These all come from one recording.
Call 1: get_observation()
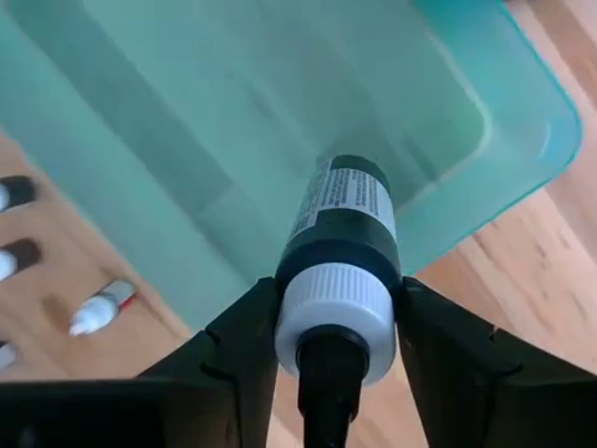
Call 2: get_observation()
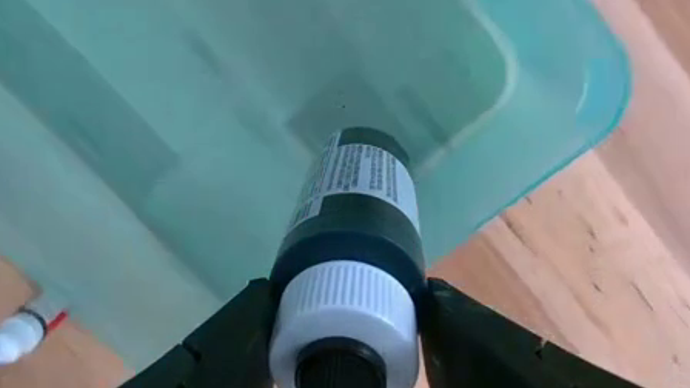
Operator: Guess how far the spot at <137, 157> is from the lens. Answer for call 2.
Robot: It's roughly 22.0 cm from the lens.
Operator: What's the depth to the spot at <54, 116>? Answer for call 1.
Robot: Roughly 23.7 cm.
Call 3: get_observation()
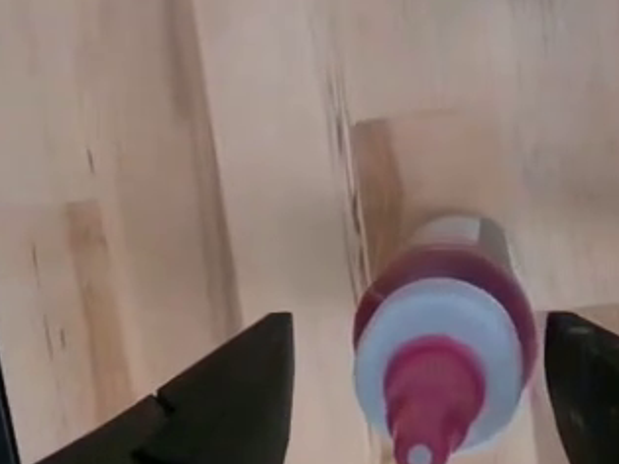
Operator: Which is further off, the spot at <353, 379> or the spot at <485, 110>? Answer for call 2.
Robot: Farther: the spot at <485, 110>
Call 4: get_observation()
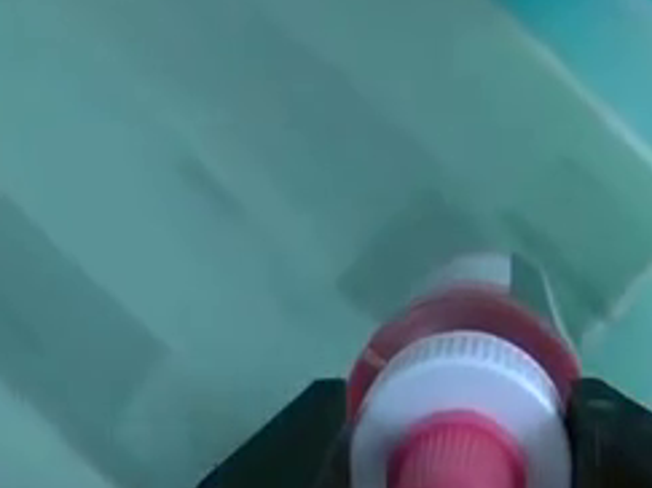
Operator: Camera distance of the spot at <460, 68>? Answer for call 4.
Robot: I'd say 24.3 cm.
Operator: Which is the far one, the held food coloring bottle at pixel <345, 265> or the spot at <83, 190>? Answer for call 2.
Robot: It's the spot at <83, 190>.
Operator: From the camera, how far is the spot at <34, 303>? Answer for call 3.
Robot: 23.0 cm, roughly.
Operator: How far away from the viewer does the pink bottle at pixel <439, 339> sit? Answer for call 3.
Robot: It's 9.5 cm away.
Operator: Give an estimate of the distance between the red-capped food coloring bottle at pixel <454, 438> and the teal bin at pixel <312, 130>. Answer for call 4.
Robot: Around 16.0 cm.
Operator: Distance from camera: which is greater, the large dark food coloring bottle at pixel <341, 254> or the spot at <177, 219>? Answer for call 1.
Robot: The spot at <177, 219> is further.
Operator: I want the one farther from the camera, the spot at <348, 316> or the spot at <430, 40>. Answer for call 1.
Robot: The spot at <430, 40> is the farther one.
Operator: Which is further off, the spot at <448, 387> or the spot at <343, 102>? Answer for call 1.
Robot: The spot at <343, 102>, I'd say.
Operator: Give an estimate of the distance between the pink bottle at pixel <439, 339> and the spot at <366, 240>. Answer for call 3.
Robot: Around 10.2 cm.
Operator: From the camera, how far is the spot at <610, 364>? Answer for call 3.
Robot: It's 7.9 cm away.
